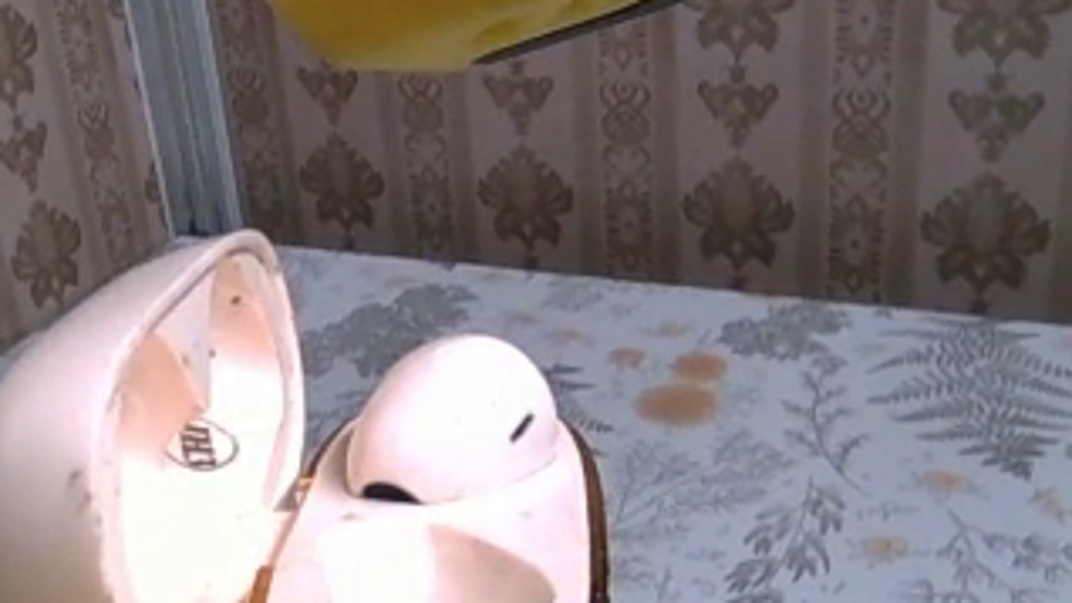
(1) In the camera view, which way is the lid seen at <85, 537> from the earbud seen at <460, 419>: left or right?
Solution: left
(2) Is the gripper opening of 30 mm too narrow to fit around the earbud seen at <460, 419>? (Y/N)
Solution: N.
